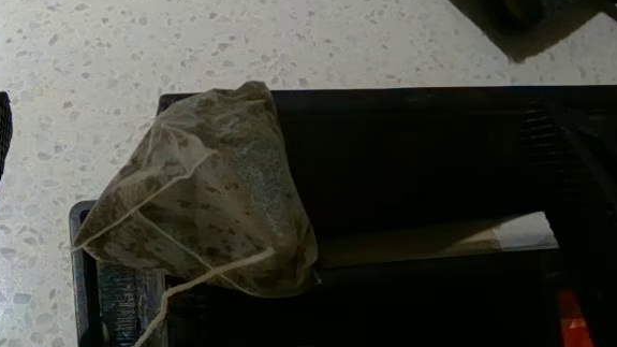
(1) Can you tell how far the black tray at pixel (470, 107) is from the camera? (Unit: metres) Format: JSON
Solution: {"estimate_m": 0.160}
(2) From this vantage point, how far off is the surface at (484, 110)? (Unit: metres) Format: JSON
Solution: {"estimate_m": 0.161}
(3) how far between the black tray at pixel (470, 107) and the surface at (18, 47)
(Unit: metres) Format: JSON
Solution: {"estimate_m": 0.156}
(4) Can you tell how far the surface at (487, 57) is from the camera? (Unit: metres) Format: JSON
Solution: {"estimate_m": 0.288}
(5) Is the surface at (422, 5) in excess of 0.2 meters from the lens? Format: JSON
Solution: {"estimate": true}
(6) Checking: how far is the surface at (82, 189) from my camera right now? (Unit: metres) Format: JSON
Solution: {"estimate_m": 0.216}
